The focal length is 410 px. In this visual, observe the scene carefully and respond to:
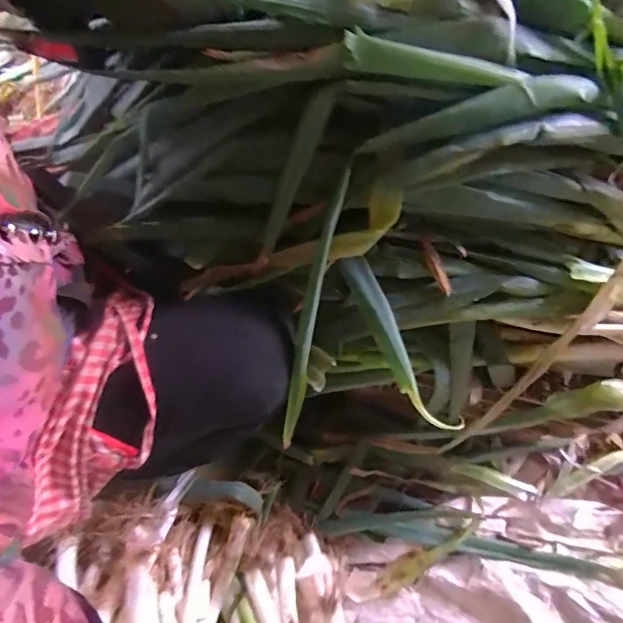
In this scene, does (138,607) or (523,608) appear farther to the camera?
(523,608)

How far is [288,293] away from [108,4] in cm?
29.6

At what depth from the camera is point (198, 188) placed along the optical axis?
0.430 metres

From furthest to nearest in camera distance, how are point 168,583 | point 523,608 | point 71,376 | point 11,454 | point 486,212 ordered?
point 523,608 > point 168,583 > point 486,212 > point 71,376 > point 11,454

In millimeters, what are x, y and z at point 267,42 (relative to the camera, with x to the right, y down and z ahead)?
(-37, -224, 338)

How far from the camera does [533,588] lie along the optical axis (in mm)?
668

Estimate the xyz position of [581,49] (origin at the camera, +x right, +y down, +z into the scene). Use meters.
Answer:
(0.254, -0.246, 0.381)

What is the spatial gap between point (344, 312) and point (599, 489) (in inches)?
24.86

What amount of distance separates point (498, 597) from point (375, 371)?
0.446 metres

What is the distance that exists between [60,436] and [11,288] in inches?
8.16

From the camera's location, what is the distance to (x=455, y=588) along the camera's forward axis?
0.676 metres

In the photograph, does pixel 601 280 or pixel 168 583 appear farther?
pixel 168 583

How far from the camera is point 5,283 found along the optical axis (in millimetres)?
247

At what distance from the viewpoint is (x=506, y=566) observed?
677 millimetres

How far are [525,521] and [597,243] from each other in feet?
1.654

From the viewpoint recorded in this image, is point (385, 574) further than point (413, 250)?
Yes

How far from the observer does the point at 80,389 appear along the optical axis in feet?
1.277

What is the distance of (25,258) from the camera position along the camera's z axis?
0.887 feet

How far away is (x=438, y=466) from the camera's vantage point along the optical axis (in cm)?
72.5

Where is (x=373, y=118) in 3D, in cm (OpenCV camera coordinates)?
(6.1, -18.8, 39.5)

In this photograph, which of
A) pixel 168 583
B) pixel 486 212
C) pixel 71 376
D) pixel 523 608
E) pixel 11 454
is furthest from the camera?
pixel 523 608

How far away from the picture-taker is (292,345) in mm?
466

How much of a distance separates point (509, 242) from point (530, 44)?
7.98 inches
